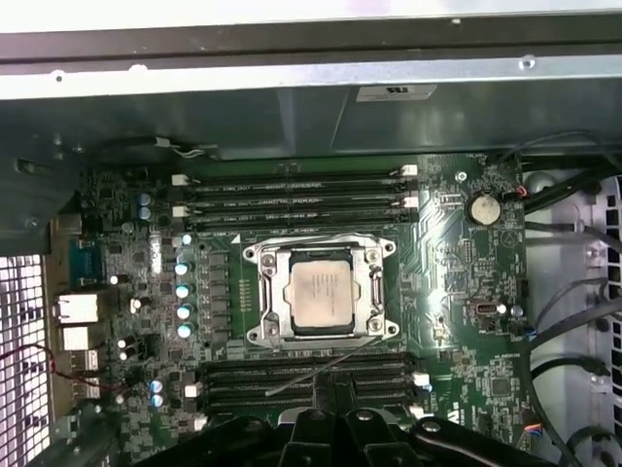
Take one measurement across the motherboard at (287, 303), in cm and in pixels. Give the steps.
Real size: about 28.4 cm
Edge pixels: (113, 313), (526, 291)
Apparent size = sqrt((526 - 113)^2 + (313 - 291)^2) = 414 px
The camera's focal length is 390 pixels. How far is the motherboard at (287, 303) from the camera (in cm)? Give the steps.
Distance from the camera = focal length * real size / apparent size = 390 * 28.4 / 414 = 26.8 cm
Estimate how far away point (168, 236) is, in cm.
26.1
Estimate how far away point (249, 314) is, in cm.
26.3
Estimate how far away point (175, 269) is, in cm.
26.0
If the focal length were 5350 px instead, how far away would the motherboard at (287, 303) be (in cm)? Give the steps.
Distance from the camera = focal length * real size / apparent size = 5350 * 28.4 / 414 = 367.0 cm
